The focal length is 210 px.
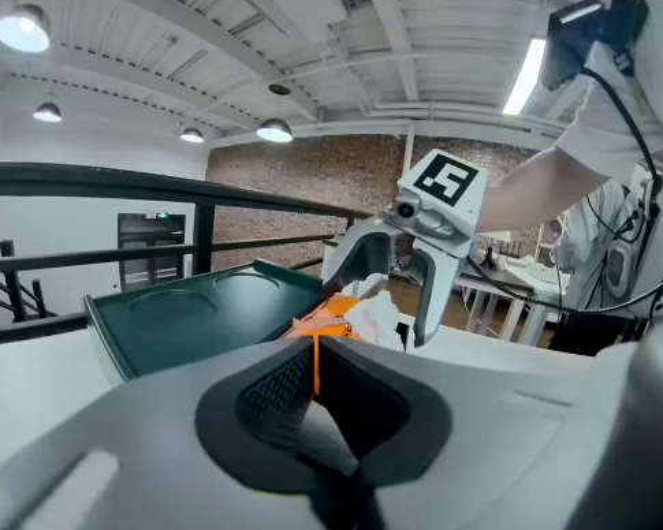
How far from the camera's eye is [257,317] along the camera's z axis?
19.8cm

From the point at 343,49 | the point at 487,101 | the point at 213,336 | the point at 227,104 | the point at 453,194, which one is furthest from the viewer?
the point at 227,104

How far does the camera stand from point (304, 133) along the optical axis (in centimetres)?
384.9

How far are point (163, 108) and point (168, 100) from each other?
0.65 metres

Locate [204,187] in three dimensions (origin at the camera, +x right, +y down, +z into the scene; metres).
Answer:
(-0.464, -0.272, 0.636)

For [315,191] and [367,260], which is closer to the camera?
[367,260]

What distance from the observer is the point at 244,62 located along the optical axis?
197.6 cm

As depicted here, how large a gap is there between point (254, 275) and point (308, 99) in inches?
171.88

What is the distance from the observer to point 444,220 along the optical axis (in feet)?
0.65

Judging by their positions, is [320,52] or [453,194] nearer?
[453,194]

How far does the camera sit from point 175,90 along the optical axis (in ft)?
8.83

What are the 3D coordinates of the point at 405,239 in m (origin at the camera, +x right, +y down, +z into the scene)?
(0.082, -0.027, 0.221)

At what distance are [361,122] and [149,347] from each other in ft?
13.74

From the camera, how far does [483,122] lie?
8.384 ft

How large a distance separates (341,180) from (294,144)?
151.2 cm

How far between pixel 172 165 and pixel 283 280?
262.81 inches

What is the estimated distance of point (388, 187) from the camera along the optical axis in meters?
3.45

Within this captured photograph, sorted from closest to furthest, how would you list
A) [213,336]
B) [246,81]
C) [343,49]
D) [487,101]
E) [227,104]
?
[213,336], [343,49], [487,101], [246,81], [227,104]

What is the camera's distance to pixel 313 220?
13.494ft

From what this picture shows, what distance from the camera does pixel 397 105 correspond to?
107.17 inches

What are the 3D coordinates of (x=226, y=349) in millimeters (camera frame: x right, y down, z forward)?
(-80, 67, 146)

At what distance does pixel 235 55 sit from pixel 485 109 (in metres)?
3.86
